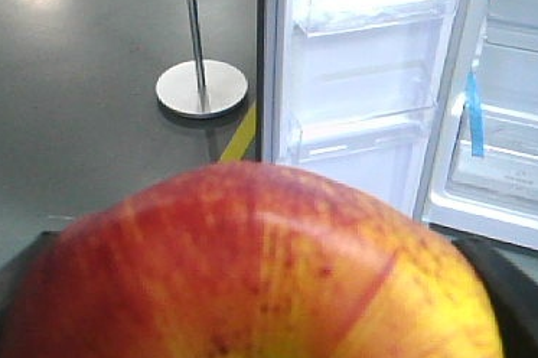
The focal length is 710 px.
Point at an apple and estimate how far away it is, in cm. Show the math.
Pixel: (247, 319)
Opposite edges: (5, 319), (494, 319)
Apparent size = 494 - 5 = 489 px
Real size ≈ 6.2 cm
Distance from the camera = focal length * real size / apparent size = 710 * 6.2 / 489 = 9.0 cm
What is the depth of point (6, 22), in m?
2.47
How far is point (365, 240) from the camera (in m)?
0.09
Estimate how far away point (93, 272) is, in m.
0.09
